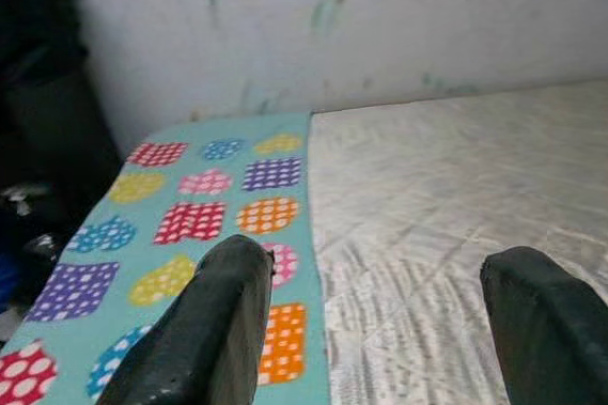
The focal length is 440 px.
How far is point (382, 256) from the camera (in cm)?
73.3
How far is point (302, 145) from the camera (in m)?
1.122
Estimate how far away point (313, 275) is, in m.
0.711
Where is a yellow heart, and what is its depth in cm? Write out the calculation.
Position in the image: (131, 188)
Edge pixels: (111, 188), (159, 188)
Span in pixels = 159 - 111 = 48 px
Actual span ≈ 11.3 cm
Distance = focal length * actual span / span in pixels = 440 * 11.3 / 48 = 103.6 cm
